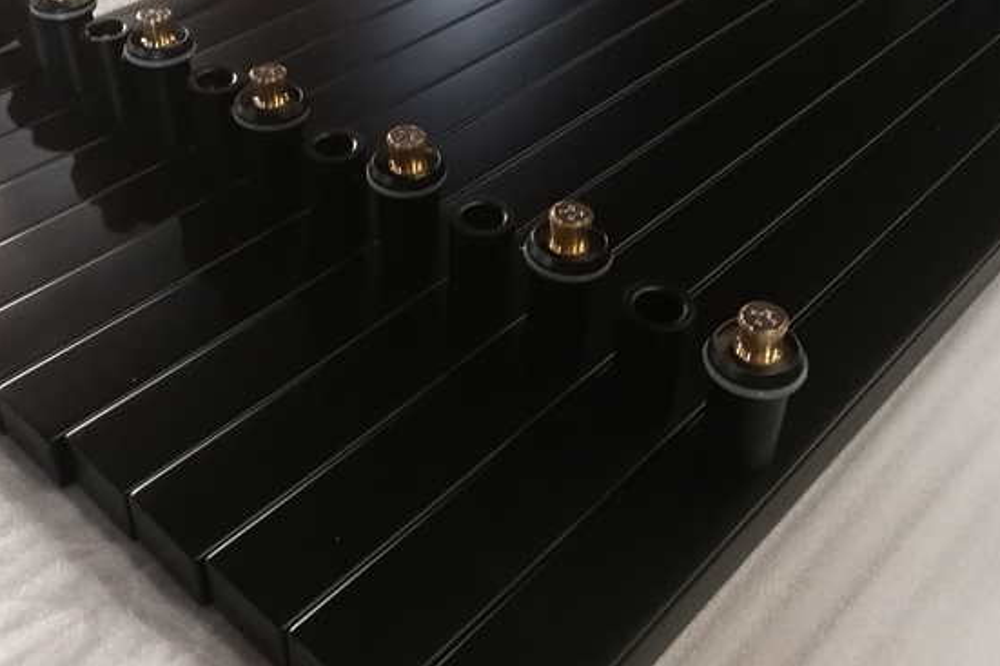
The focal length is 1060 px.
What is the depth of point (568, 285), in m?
0.384
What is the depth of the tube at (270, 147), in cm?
49.0
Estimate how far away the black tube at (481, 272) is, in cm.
42.4
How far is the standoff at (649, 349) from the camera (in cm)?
39.8
